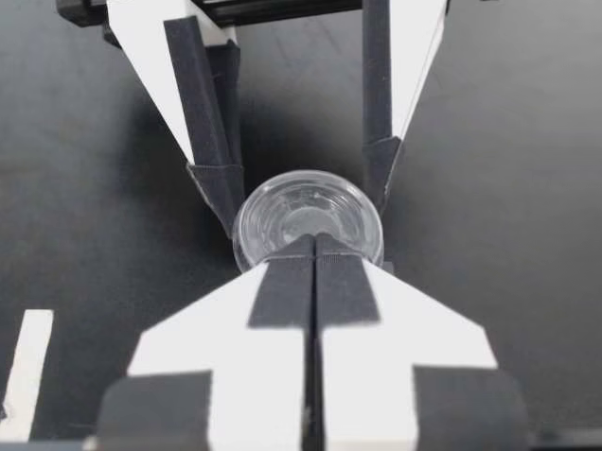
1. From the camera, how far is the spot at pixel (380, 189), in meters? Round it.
0.16 m from the camera.
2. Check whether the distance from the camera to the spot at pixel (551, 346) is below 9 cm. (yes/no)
No.
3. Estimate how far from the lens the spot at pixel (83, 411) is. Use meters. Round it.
Roughly 0.18 m from the viewpoint.
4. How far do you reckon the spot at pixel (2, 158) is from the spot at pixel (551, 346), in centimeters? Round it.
~20 cm
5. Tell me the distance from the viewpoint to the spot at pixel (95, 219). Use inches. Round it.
8 in, roughly.
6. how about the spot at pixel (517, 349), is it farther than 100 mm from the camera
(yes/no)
Yes.
